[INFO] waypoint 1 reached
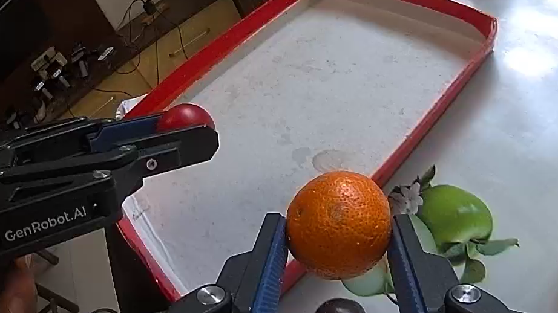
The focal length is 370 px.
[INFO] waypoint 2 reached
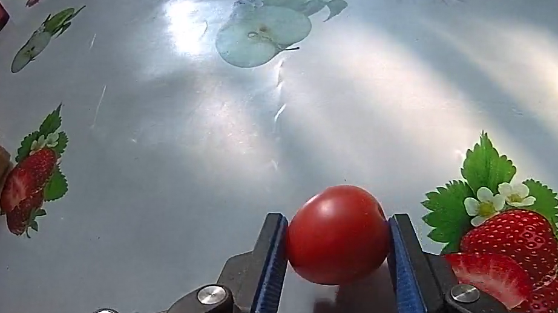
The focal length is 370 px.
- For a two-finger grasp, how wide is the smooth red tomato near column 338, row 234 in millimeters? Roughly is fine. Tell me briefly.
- About 34 millimetres across.
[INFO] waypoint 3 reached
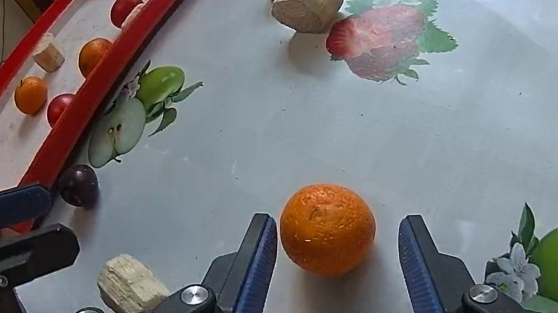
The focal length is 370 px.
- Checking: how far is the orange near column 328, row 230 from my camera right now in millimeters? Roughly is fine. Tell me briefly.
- Roughly 120 millimetres.
